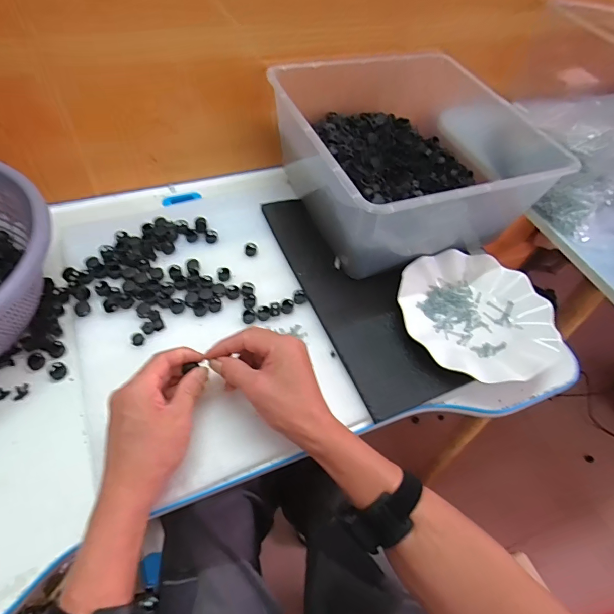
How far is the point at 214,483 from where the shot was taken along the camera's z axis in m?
0.378

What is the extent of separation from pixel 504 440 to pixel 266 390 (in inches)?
40.59

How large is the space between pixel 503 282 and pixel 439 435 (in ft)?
1.729

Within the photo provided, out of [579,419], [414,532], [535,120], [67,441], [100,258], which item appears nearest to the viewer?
[414,532]

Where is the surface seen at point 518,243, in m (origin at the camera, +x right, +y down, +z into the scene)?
(0.771, -0.231, 1.460)

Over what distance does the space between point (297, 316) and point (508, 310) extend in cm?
26.5

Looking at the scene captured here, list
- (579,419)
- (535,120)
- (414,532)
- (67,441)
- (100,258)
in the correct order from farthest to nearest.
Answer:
(579,419) > (535,120) > (100,258) > (67,441) > (414,532)

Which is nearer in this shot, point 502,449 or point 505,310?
point 505,310

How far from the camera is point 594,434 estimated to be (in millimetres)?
1084

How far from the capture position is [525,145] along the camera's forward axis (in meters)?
0.545

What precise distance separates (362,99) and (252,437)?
511 millimetres

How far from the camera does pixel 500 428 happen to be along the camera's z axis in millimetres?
1143

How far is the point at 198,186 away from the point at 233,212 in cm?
10.0

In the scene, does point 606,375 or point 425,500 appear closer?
point 425,500

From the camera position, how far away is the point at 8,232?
48.9 centimetres

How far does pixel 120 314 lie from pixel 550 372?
19.82 inches

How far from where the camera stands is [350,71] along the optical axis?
0.563 m

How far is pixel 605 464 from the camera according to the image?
1.086m

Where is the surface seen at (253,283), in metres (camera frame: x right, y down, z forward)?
(-0.067, -0.029, 0.501)

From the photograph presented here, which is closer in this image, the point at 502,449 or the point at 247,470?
the point at 247,470

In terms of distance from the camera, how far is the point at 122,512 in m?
0.305

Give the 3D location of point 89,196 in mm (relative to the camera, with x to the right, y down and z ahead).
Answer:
(-316, -162, 582)

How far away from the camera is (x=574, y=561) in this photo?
1055mm
